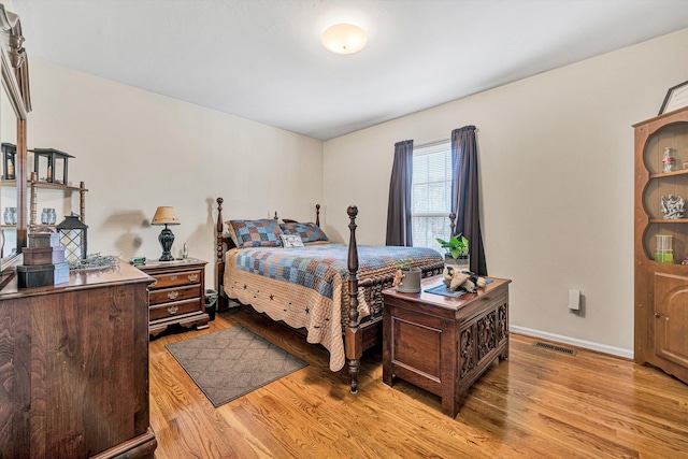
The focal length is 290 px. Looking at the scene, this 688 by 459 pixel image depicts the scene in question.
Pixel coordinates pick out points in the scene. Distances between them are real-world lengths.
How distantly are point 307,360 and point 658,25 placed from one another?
3.65m

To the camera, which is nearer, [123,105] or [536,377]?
[536,377]

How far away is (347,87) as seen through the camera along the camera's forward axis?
3025mm

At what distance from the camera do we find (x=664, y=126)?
209 cm

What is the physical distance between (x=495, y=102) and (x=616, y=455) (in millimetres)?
2951

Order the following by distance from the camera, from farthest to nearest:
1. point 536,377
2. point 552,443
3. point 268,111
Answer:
point 268,111
point 536,377
point 552,443

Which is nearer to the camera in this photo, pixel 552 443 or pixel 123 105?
pixel 552 443

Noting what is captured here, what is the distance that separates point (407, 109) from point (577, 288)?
2.63 m

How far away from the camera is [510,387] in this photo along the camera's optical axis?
1.93m

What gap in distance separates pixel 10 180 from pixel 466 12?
9.07 feet

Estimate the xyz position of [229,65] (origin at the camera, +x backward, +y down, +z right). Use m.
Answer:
(-2.60, -1.50, -1.04)

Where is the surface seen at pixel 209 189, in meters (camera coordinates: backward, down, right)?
(-3.59, -0.50, -1.70)

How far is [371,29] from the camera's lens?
6.92 ft

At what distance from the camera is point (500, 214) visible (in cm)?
301

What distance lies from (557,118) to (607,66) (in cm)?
49

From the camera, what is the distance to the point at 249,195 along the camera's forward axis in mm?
3977

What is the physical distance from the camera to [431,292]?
74.5 inches

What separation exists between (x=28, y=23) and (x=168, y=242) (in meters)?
1.93

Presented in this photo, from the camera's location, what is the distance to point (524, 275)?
2879 mm

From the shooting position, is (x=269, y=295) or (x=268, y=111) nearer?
(x=269, y=295)

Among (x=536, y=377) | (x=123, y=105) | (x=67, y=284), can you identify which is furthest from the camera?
(x=123, y=105)

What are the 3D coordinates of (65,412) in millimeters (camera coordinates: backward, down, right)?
(-1157, 741, -1132)

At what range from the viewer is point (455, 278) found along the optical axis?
191cm
